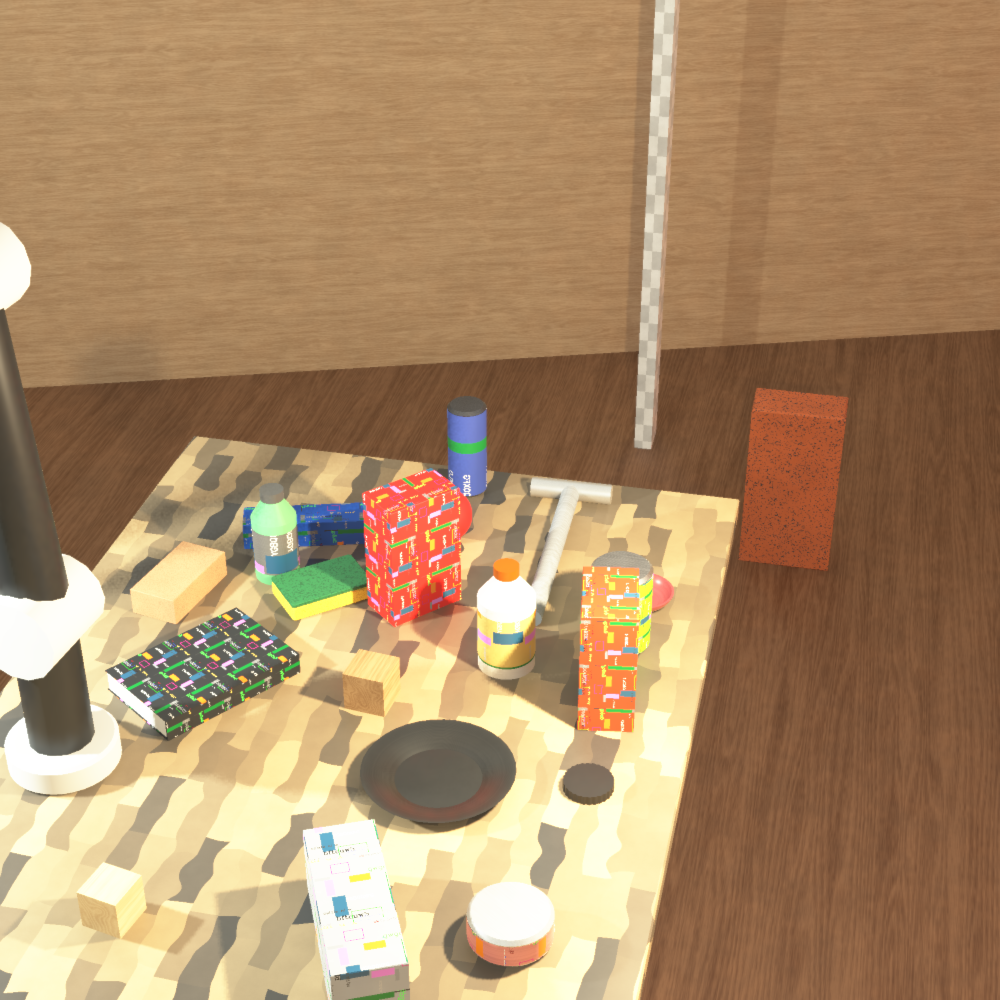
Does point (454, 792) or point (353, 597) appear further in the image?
point (353, 597)

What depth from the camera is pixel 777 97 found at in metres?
4.369

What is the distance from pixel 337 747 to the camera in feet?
6.264

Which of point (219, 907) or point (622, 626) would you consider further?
point (622, 626)

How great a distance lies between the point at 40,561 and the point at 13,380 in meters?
0.196

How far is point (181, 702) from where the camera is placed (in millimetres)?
1933

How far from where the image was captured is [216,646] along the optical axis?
2021mm

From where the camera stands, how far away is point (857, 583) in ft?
12.334

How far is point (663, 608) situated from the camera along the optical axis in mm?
2134

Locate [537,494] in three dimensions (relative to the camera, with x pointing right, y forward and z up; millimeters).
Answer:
(51, 2344, 8)

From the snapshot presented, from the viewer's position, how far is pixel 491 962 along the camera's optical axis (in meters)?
1.635

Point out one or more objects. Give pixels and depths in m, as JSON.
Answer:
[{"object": "box", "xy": [608, 649], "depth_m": 1.871}]

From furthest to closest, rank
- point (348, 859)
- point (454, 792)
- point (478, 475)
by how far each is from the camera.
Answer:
point (478, 475), point (454, 792), point (348, 859)

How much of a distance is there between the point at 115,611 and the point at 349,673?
36.4 cm

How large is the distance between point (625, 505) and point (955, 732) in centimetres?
130.0

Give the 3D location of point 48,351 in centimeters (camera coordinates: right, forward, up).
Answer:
(-117.9, 448.0, 38.8)

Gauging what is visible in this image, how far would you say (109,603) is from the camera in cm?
214.3

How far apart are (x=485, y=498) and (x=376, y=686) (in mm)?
485
